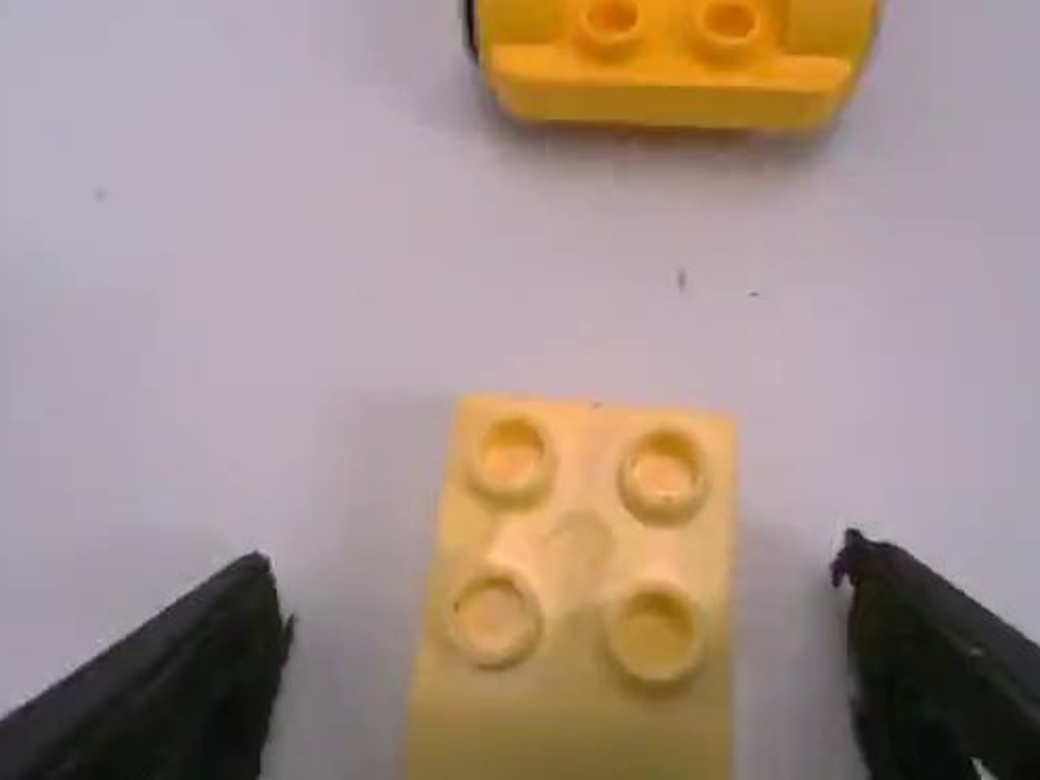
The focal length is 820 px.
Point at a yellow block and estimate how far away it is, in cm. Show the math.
Pixel: (575, 634)
Edge pixels: (427, 593), (729, 595)
Apparent size = sqrt((729 - 427)**2 + (595 - 593)**2) = 302 px
True size ~ 3.1 cm
Depth = focal length * true size / apparent size = 820 * 3.1 / 302 = 8.4 cm
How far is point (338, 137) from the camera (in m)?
0.14
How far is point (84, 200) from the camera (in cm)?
13.4
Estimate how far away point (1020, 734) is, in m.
0.06
